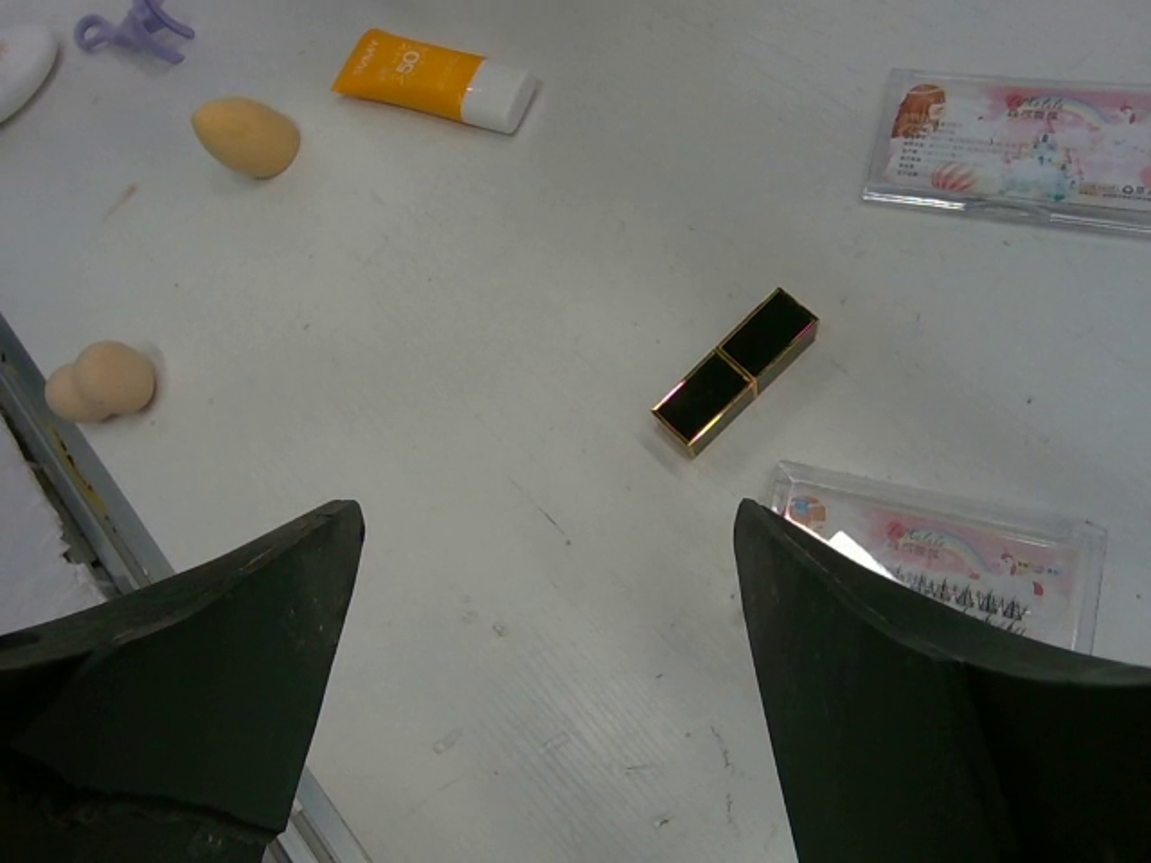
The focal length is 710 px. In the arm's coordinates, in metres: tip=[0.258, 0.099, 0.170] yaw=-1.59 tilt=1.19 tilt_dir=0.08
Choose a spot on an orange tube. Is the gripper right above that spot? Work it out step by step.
Orange tube: pixel (434, 76)
Spot straight below the gripper: (646, 585)
Gap right in the picture ≈ -0.101 m
Gap up in the picture ≈ 0.259 m
Picture right, in the arm's axes = (cos(yaw), sin(yaw)) = (cos(-1.59), sin(-1.59)) = (-0.019, -1.000)
Picture up, in the arm's axes = (-sin(yaw), cos(yaw)) = (1.000, -0.019)
Move = gap right * picture right + gap up * picture up = -0.101 * (-0.019, -1.000) + 0.259 * (1.000, -0.019) = (0.261, 0.096) m
New position = tip + move = (0.258, 0.099) + (0.261, 0.096) = (0.519, 0.195) m
Length of the move = sqrt(0.261^2 + 0.096^2) = 0.278 m
Lined up (within 0.02 m)? 0.278 >= 0.02, so no
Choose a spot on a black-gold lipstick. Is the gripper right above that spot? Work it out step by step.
Black-gold lipstick: pixel (738, 369)
Spot straight below the gripper: (646, 585)
Gap right in the picture ≈ 0.042 m
Gap up in the picture ≈ 0.083 m
Picture right, in the arm's axes = (cos(yaw), sin(yaw)) = (cos(-1.59), sin(-1.59)) = (-0.019, -1.000)
Picture up, in the arm's axes = (-sin(yaw), cos(yaw)) = (1.000, -0.019)
Move = gap right * picture right + gap up * picture up = 0.042 * (-0.019, -1.000) + 0.083 * (1.000, -0.019) = (0.082, -0.044) m
New position = tip + move = (0.258, 0.099) + (0.082, -0.044) = (0.340, 0.055) m
Length of the move = sqrt(0.082^2 + (-0.044)^2) = 0.093 m
Lined up (within 0.02 m)? 0.093 >= 0.02, so no
